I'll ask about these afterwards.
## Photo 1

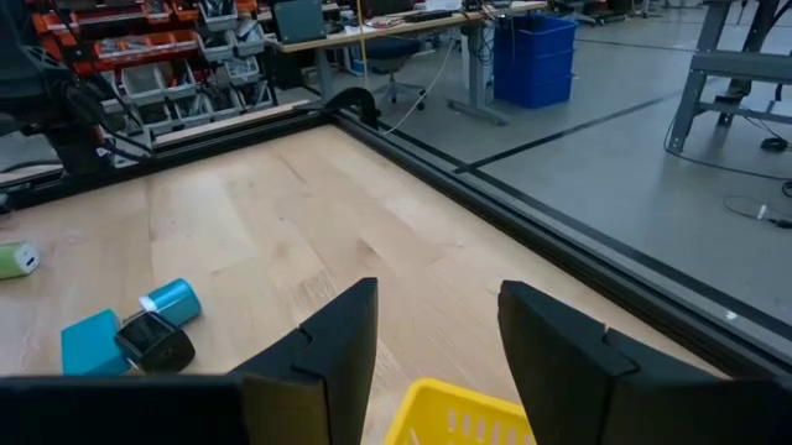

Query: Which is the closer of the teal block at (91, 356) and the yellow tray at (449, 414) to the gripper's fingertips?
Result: yellow tray
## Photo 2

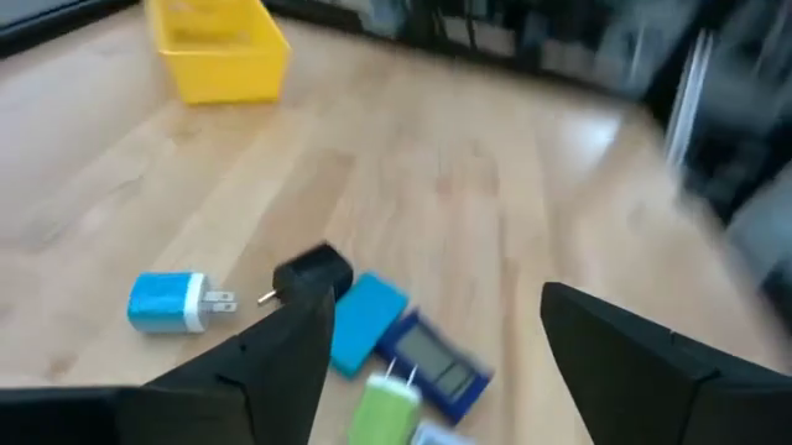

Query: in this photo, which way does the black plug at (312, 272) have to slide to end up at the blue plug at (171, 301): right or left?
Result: left
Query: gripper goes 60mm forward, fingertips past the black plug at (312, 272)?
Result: no
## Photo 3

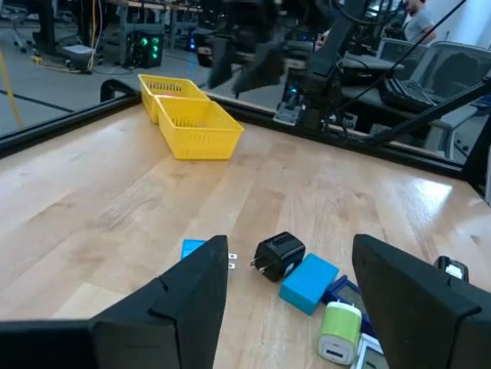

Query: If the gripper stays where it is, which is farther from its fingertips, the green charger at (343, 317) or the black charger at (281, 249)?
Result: black charger
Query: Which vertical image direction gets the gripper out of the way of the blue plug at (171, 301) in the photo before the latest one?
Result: up
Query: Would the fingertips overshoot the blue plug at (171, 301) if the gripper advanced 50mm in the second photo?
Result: no
